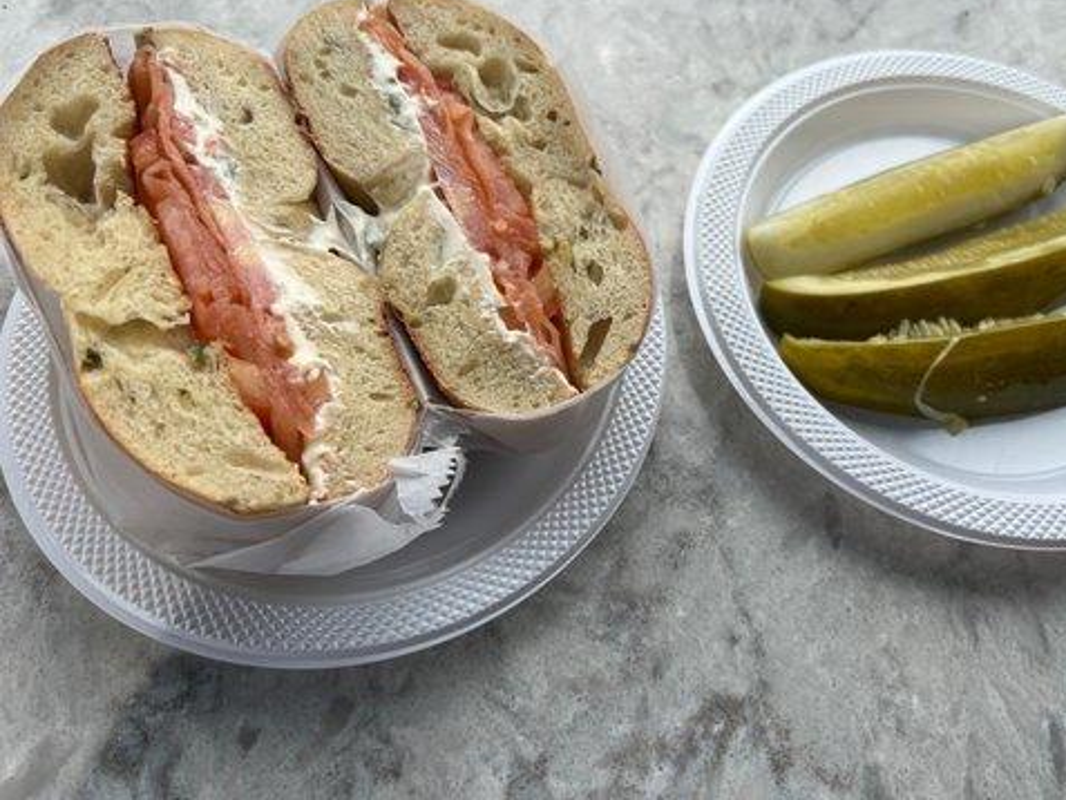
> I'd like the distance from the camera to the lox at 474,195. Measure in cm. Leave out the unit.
41.6
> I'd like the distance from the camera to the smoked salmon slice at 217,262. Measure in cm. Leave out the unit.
39.4
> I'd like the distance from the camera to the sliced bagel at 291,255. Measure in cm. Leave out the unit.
40.2
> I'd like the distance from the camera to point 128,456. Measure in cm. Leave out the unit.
36.6
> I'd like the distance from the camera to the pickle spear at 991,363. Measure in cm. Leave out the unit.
43.4
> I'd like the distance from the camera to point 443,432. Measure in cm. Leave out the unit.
39.5
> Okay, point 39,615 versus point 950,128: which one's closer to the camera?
point 39,615
